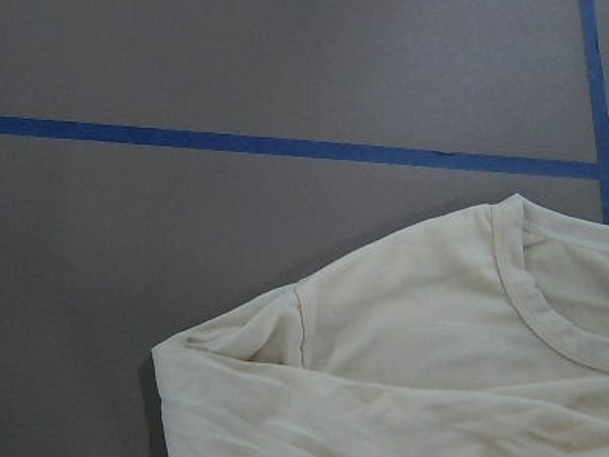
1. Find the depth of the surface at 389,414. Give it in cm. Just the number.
36.6
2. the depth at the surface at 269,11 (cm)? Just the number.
42.1
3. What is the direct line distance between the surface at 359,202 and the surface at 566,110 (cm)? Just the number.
14.1
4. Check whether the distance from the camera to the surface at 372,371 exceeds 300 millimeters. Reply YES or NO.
YES
